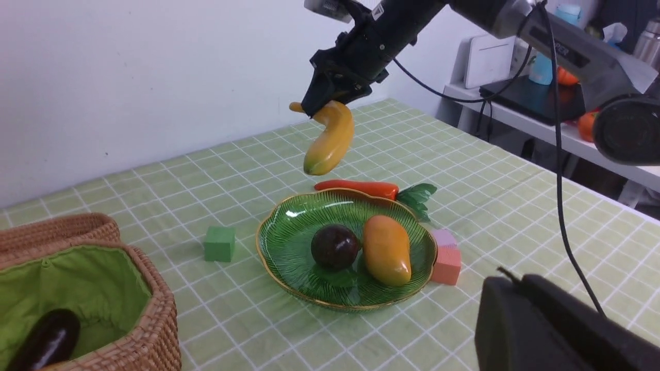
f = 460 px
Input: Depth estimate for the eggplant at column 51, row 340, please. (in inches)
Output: Approx. 16.8 inches
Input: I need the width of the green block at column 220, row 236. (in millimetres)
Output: Approx. 39 millimetres
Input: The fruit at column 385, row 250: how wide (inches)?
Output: Approx. 2.3 inches
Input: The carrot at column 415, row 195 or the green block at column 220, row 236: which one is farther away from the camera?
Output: The carrot
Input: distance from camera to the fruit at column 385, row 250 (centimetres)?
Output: Approx. 58.2 centimetres
